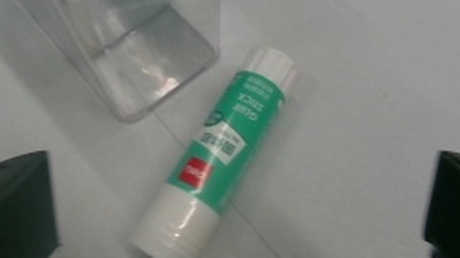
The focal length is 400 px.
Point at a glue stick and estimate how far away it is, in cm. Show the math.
Pixel: (215, 158)
Endpoints: (192, 140), (242, 170)
Size in the image = √((242 − 192)² + (170 − 140)²) = 58 px
Real size ≈ 2.2 cm
Depth = focal length × real size / size in the image = 400 × 2.2 / 58 = 15.2 cm
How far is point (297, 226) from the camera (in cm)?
16.2
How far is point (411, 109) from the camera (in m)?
0.18
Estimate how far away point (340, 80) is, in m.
0.19
